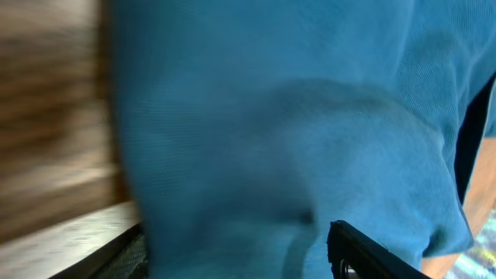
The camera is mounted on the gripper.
The approach-axis offset between the TCP and the cloth at <293, 100> is thirty-four millimetres.
To face the cloth at <293, 100> head-on, the hand should translate twenty millimetres right and forty millimetres up.
